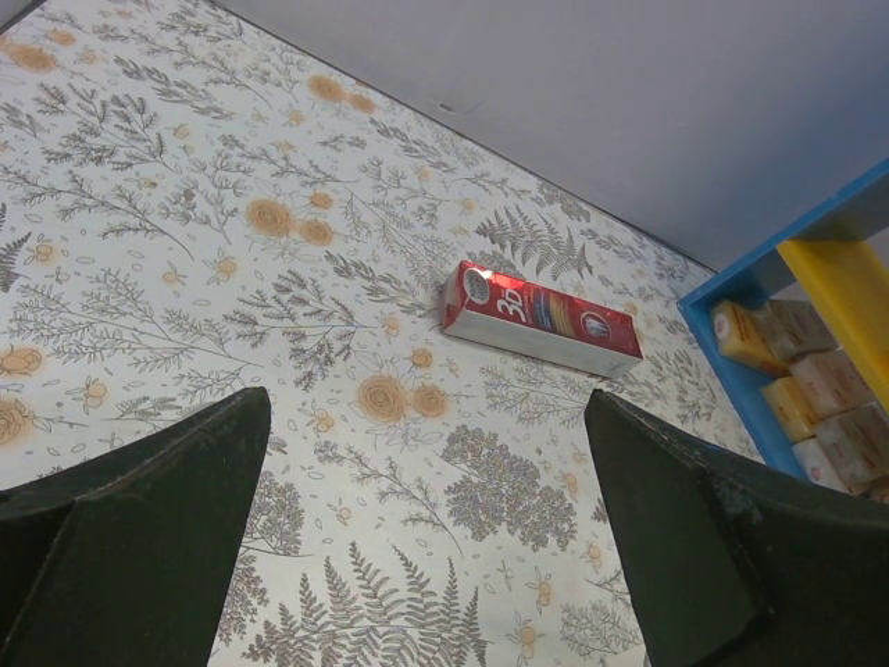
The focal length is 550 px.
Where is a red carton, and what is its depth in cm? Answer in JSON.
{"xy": [492, 309], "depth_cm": 47.1}
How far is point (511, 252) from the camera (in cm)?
58.1
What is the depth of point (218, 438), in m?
0.116
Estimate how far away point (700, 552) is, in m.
0.088
